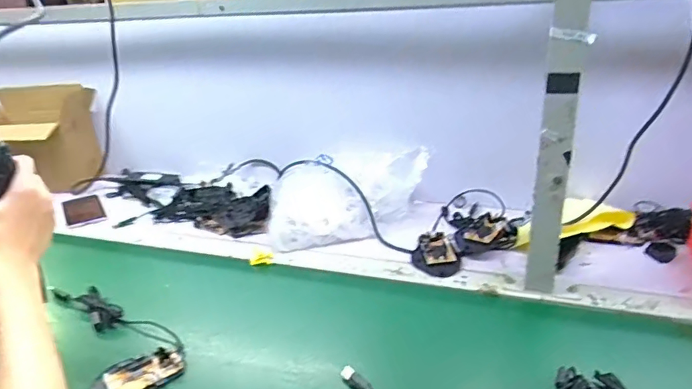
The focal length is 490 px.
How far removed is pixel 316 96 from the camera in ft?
3.227

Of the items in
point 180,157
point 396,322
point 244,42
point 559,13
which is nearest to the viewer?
point 559,13

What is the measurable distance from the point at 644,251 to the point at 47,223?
81.4 centimetres

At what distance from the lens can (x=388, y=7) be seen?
32.99 inches

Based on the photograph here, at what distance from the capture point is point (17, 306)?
463mm

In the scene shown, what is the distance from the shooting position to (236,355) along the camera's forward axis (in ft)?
1.988

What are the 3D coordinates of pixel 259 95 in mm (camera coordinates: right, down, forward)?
(-181, -208, 1028)

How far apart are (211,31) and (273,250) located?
48.9 centimetres

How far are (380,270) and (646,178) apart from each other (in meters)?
0.572

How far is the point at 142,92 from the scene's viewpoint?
3.616 feet

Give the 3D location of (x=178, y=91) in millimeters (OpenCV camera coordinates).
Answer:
(-361, -222, 1057)

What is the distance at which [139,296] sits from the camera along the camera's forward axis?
74.8cm

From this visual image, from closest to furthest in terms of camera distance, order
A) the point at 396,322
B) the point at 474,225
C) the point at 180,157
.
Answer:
the point at 396,322
the point at 474,225
the point at 180,157

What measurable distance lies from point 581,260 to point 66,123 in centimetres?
104.6

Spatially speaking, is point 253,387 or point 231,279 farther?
point 231,279

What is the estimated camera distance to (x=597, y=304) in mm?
650

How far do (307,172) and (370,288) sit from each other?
0.881 ft

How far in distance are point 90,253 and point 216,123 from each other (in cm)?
37.1

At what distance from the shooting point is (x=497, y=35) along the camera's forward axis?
26.29 inches

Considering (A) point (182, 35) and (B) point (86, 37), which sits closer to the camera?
(A) point (182, 35)

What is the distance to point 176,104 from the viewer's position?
3.517 feet

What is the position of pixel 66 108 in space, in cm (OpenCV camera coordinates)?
(-60.7, -18.7, 106.1)

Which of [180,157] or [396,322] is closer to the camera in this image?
[396,322]
